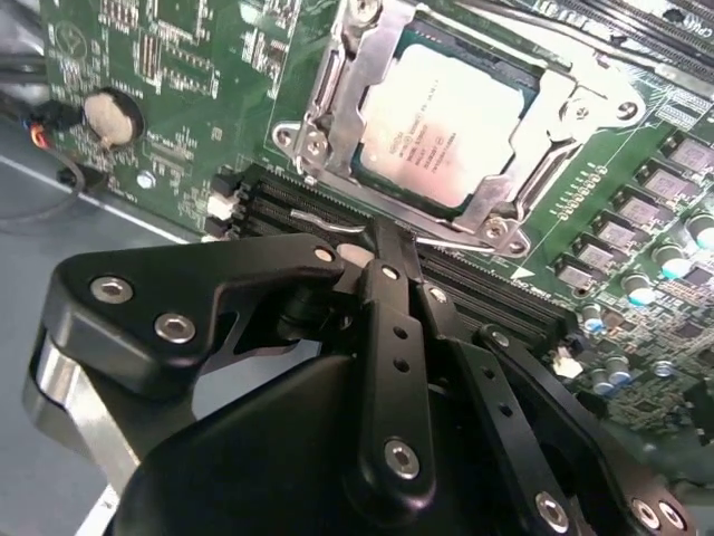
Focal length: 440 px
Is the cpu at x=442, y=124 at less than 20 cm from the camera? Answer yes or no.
yes

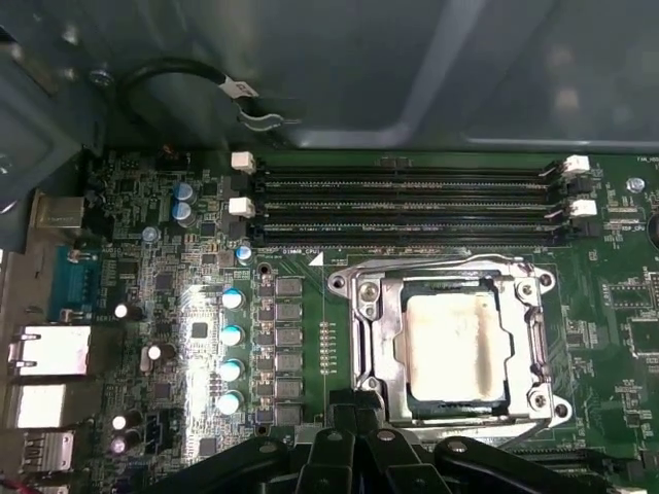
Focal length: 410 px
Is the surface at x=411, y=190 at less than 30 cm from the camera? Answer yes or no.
yes

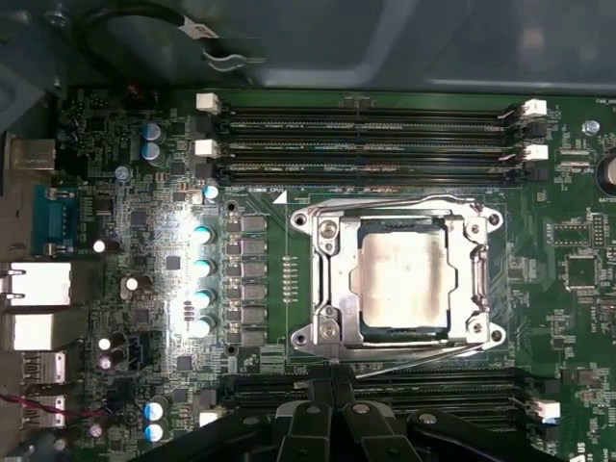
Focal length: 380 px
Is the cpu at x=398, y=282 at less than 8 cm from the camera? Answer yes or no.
no

